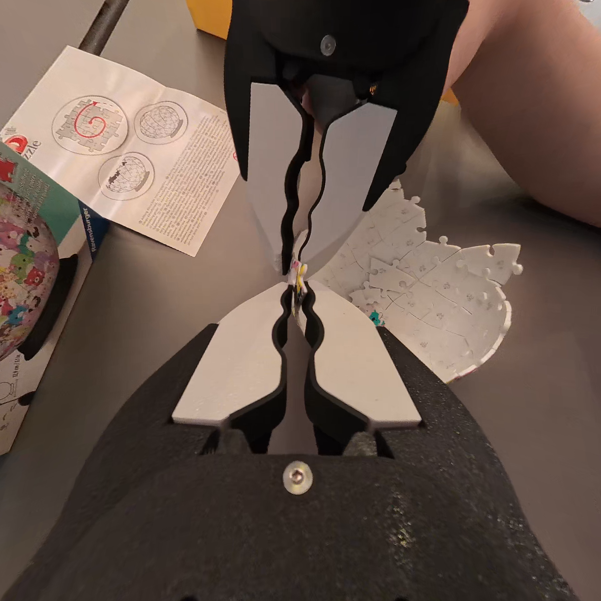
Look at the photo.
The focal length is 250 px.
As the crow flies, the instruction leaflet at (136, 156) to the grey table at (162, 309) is 6 inches.
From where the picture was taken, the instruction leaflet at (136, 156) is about 9 inches away.
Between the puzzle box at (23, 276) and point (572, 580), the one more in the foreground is the puzzle box at (23, 276).
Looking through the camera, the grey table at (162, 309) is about 8 inches away.
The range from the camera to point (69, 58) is 10 inches.
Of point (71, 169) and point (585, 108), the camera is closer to point (585, 108).
